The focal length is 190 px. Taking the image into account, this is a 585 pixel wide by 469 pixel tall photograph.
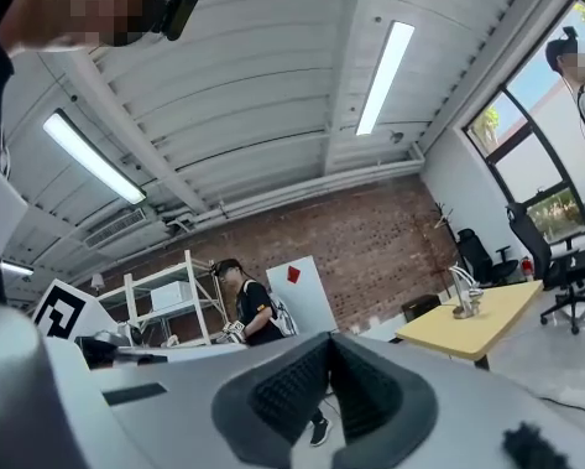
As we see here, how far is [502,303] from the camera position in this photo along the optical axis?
48.4 centimetres

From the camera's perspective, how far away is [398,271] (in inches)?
99.38

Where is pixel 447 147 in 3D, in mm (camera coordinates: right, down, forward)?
(2498, -1512, 2275)

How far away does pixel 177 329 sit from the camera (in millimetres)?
2504

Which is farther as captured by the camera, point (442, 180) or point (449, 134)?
point (442, 180)

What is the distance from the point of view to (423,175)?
2998 mm

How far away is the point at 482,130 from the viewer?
1.710 metres

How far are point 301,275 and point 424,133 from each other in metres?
3.198

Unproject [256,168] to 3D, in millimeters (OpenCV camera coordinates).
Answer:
(-530, -934, 2643)

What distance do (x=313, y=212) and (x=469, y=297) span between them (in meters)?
2.502

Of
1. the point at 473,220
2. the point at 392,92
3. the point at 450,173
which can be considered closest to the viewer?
the point at 392,92

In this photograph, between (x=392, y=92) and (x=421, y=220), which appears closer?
(x=392, y=92)

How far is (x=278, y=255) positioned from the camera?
9.066 ft

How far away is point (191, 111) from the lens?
5.085 ft

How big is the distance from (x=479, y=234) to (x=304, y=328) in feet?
9.793

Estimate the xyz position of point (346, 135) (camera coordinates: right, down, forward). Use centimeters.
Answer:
(73.2, -143.6, 241.8)

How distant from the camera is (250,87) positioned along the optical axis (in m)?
1.494

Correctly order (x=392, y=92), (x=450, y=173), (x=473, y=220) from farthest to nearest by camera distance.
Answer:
1. (x=450, y=173)
2. (x=473, y=220)
3. (x=392, y=92)

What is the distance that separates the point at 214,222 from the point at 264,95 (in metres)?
1.803

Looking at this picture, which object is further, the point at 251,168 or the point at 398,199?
the point at 398,199

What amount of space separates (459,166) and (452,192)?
19.00 inches

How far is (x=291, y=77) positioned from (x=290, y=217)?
189.5 cm

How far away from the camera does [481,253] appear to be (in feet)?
6.074
